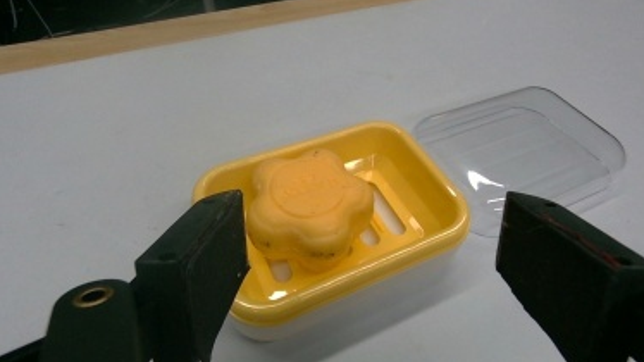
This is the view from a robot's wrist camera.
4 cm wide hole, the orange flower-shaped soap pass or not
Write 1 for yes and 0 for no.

0

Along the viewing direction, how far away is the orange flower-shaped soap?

17.5 cm.

